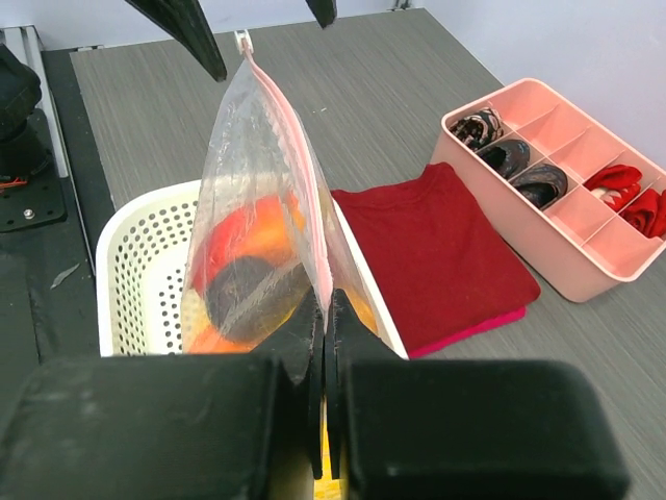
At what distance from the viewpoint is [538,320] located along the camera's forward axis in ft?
1.64

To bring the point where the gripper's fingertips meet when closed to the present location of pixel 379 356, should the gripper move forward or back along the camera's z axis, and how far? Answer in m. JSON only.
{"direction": "back", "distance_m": 0.066}

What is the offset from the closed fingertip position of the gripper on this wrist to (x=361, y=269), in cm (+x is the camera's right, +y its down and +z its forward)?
(2.9, 0.1, 25.0)

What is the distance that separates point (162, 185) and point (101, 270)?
19.6cm

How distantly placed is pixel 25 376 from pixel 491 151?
579 mm

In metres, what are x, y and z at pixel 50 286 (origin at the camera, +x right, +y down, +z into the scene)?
(-0.304, 0.040, 0.431)

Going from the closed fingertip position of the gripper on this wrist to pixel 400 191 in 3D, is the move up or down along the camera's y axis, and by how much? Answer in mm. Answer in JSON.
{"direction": "up", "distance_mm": 97}

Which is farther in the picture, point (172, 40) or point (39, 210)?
point (172, 40)

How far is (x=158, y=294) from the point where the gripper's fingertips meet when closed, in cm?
34.8

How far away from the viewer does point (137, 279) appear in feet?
1.40

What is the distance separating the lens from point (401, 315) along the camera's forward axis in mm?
439

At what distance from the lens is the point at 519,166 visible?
542 mm

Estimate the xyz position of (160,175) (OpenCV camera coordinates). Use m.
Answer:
(-0.229, -0.098, 0.535)

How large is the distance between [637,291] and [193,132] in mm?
657

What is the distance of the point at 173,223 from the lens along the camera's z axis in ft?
1.45

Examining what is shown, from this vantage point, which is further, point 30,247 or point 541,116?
point 541,116

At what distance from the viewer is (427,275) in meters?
0.47

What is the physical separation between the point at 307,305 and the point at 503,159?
0.49 meters

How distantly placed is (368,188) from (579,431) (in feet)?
1.81

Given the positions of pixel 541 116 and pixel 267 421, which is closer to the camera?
pixel 267 421

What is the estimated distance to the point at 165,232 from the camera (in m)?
0.44

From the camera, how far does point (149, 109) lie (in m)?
0.60

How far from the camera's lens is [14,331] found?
400 mm

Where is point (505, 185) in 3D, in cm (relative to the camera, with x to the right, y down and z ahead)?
(21.2, -7.9, 50.4)

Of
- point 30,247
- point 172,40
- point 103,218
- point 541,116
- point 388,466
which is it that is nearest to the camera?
point 388,466

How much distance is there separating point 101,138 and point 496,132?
0.55 metres

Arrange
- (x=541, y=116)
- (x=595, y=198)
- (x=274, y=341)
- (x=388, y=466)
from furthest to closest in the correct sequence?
(x=541, y=116) > (x=595, y=198) > (x=274, y=341) > (x=388, y=466)
